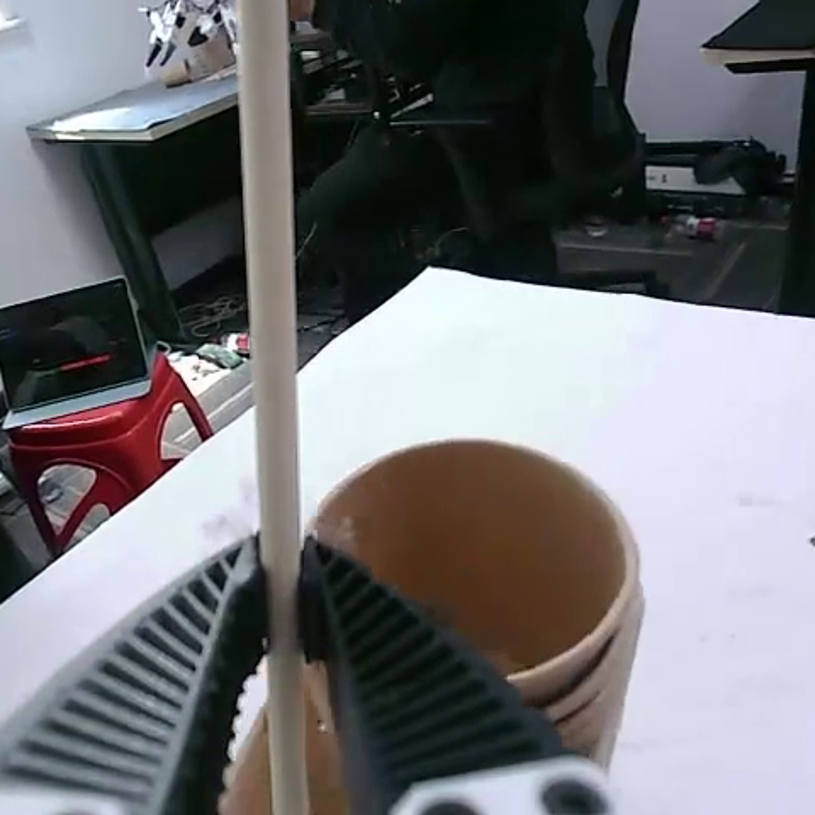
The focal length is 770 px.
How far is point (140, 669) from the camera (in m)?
0.098
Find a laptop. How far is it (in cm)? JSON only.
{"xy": [70, 369], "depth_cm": 112.1}
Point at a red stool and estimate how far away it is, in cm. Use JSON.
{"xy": [116, 440], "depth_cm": 105.2}
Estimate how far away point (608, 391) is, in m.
0.470
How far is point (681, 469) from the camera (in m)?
0.408
